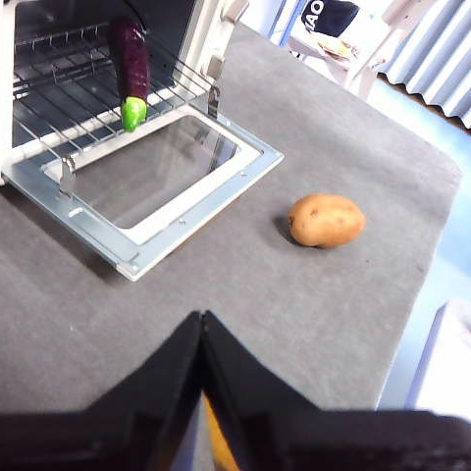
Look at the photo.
How far back from the lens is the potato? (Use "can't see it" if it's out of view.) Answer: 50.0 centimeters
